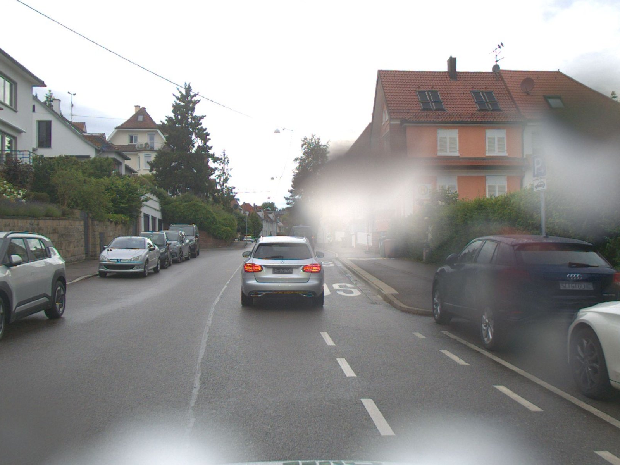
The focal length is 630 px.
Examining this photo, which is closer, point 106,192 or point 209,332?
point 209,332

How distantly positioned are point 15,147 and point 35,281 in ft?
97.2

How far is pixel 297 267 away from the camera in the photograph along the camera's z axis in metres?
12.4

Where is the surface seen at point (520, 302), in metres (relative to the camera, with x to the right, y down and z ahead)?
(2.69, 0.86, 8.06)

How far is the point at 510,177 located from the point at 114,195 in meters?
26.3

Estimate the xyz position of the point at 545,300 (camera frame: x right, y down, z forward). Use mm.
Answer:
(2961, 821, 7943)

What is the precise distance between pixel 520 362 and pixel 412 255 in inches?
931

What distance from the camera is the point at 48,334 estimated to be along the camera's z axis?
9.69 m

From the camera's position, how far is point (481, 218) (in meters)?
19.7

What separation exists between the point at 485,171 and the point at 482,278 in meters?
35.8

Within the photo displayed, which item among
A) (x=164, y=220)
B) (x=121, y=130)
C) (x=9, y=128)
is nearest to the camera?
(x=9, y=128)

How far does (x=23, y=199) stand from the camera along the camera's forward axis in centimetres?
2310

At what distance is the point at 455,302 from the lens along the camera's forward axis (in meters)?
10.2

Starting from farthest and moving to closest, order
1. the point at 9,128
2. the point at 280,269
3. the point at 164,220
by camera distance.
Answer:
1. the point at 164,220
2. the point at 9,128
3. the point at 280,269

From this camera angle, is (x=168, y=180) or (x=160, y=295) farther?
(x=168, y=180)

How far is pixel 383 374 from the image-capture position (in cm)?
691

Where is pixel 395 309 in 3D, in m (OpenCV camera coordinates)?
(1.77, 1.52, 12.93)

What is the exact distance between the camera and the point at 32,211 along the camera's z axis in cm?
2306

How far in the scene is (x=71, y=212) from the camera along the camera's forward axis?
29.2 m

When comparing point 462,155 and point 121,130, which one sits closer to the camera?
point 462,155

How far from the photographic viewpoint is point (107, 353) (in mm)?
7929

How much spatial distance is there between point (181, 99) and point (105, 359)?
55852 mm

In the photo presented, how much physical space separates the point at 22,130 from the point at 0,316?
101 ft
